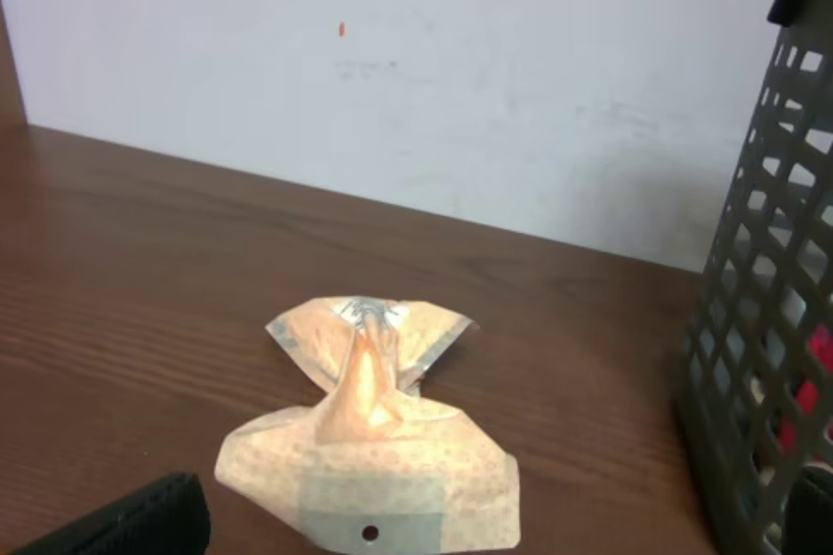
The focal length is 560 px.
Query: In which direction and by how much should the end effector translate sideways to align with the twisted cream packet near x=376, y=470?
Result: Looks like 4 cm left.
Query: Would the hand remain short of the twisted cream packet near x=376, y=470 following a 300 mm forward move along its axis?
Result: no
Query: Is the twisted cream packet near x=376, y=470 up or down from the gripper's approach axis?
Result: Shift down.
